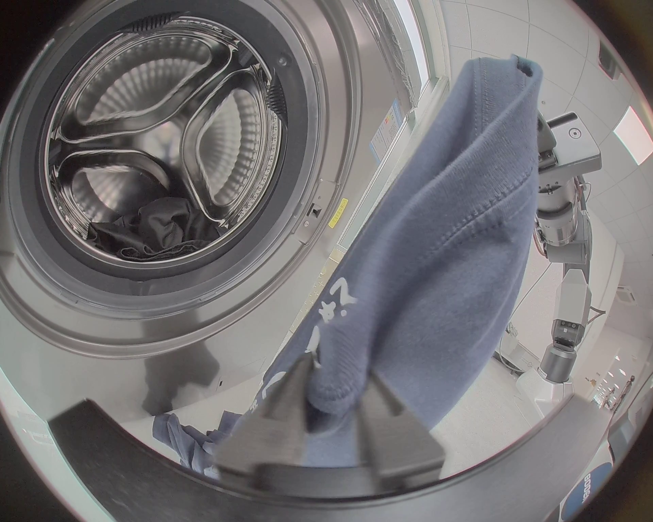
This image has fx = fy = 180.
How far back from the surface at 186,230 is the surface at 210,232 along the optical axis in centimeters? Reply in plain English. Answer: How much farther the surface at 210,232 is than the surface at 186,230 from the camera: 4.1 centimeters.
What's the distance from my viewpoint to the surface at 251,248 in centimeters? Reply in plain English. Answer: The distance from the camera to the surface at 251,248 is 21.4 centimeters.
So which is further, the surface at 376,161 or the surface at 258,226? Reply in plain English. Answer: Ranking the surface at 376,161 and the surface at 258,226 by depth, the farther comes out as the surface at 376,161.
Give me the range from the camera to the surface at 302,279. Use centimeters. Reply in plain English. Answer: Looking through the camera, the surface at 302,279 is about 32.1 centimeters away.
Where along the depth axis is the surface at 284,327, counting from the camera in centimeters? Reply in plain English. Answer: The range from the camera to the surface at 284,327 is 37.2 centimeters.
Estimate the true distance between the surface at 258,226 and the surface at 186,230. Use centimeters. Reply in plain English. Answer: The surface at 258,226 and the surface at 186,230 are 12.9 centimeters apart.
